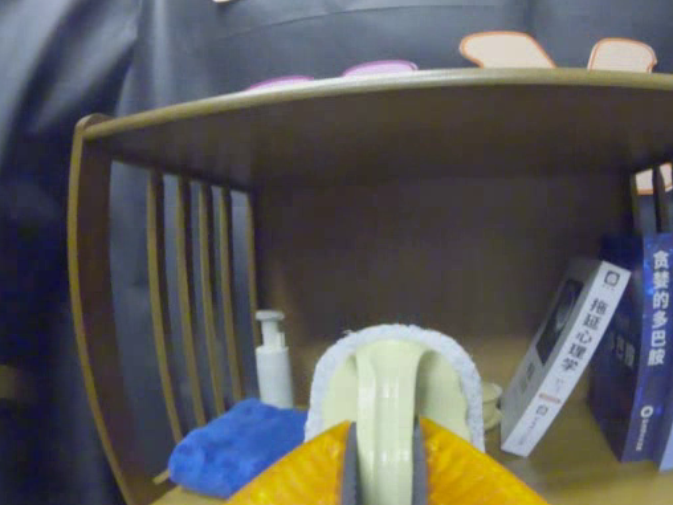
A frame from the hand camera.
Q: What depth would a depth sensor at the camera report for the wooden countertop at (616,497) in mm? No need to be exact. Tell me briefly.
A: Roughly 264 mm from the viewpoint.
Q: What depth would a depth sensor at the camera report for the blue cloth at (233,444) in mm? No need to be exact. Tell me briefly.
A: Roughly 364 mm from the viewpoint.
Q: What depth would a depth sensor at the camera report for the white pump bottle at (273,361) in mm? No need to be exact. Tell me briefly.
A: Roughly 517 mm from the viewpoint.
